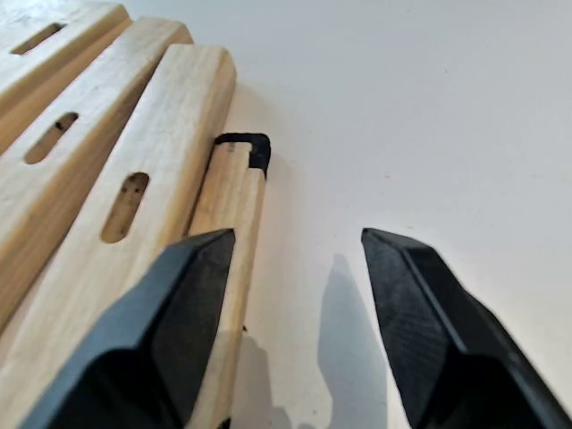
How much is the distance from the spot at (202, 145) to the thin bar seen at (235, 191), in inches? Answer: 1.1 inches
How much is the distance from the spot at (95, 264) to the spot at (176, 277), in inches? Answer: 1.9 inches
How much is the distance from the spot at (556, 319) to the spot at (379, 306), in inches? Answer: 2.9 inches
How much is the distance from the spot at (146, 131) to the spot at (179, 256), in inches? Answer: 3.2 inches
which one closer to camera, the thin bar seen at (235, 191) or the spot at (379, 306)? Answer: the spot at (379, 306)
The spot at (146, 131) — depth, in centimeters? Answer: 12.2 centimeters
